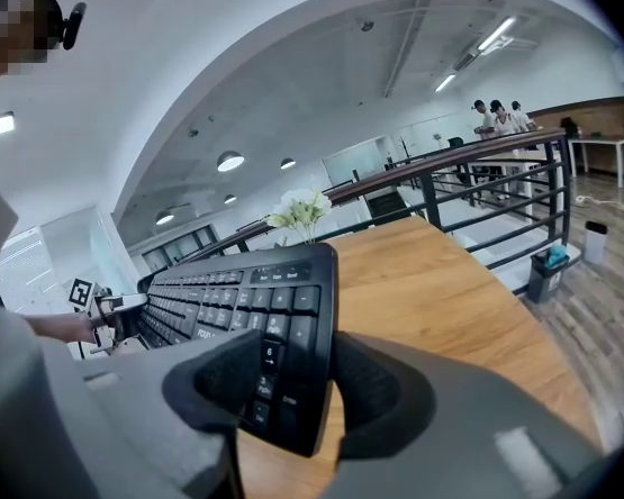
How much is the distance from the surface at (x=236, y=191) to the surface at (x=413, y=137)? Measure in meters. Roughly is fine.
6.3 metres or so.
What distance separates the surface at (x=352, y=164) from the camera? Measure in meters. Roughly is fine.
Roughly 5.7 metres from the viewpoint.
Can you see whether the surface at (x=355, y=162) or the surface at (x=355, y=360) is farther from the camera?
That's the surface at (x=355, y=162).
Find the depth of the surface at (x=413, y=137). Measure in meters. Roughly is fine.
4.5 metres or so.
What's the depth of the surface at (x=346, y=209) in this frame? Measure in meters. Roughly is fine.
The depth is 5.1 metres.
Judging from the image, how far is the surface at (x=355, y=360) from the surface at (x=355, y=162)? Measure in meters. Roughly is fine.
Around 6.6 metres, point to point.
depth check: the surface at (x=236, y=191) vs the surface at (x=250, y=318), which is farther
The surface at (x=236, y=191) is the more distant one.
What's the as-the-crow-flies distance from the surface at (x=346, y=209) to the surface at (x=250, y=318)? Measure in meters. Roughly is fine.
approx 5.3 metres
